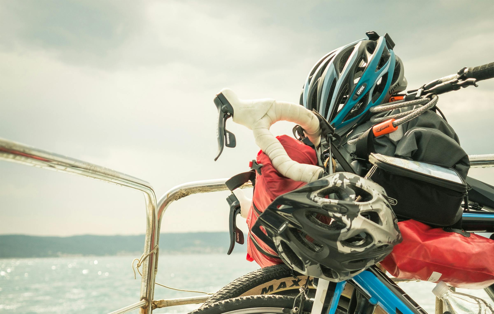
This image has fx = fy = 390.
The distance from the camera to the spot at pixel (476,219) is 0.838 m.
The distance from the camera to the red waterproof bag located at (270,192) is 0.683 m.
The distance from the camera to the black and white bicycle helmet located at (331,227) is 0.624 m.
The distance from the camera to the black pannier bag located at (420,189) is 0.705 m.
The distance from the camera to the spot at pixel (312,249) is 0.631 m.
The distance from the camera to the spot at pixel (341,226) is 0.618 m.
